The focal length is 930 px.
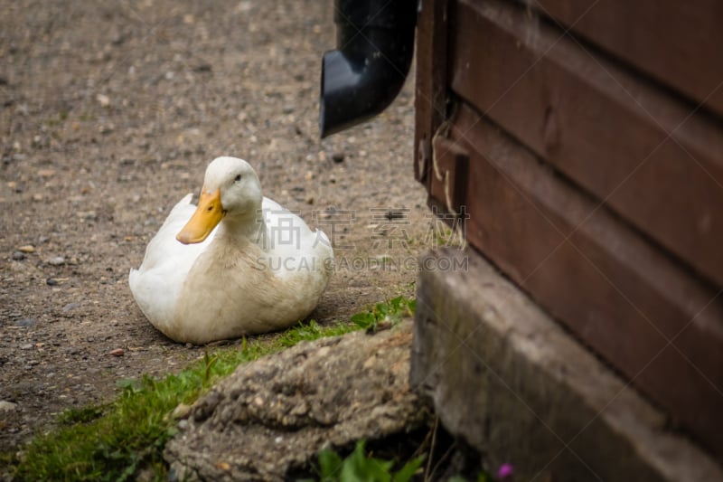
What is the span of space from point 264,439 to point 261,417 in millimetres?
82

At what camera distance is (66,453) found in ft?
11.5

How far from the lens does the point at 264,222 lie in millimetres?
4840

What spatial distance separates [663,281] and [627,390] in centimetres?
32

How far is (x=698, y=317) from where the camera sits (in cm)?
203

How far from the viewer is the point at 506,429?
103 inches

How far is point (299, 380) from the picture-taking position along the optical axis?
11.0 feet

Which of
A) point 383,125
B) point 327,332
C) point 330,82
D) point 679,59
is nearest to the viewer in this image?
point 679,59

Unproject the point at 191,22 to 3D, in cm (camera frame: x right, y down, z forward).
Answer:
(-183, -234, 996)

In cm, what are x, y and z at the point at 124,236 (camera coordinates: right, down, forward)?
(-156, -3, 612)

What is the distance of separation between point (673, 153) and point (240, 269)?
2928 mm

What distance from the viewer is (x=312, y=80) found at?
8.59 m

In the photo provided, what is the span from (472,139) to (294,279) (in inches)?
74.4

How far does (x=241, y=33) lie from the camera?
973 centimetres

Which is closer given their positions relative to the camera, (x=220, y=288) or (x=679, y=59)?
(x=679, y=59)

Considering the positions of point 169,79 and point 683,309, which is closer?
point 683,309

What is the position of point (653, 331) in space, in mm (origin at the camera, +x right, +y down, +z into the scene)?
(686, 212, 2180)

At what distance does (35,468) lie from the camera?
350 centimetres

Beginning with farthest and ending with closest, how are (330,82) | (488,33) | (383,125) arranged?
(383,125), (330,82), (488,33)

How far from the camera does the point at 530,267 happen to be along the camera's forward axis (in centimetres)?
271

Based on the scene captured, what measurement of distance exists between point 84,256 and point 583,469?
4195 millimetres

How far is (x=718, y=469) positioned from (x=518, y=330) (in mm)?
727

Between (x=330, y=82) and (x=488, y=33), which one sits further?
(x=330, y=82)
